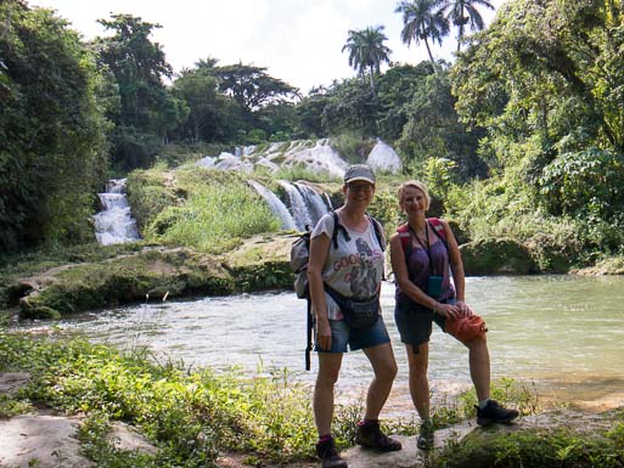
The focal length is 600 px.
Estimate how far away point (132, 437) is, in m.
3.289
